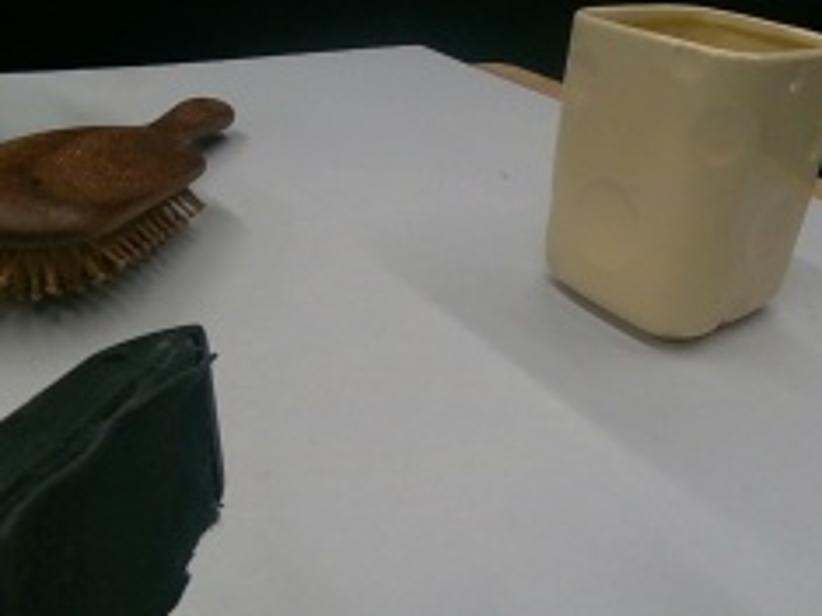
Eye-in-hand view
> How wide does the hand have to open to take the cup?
About 9.6 cm.
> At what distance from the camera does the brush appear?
About 24.5 cm.
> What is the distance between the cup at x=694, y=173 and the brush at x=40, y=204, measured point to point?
About 21.3 cm.
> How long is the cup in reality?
About 13.6 cm.
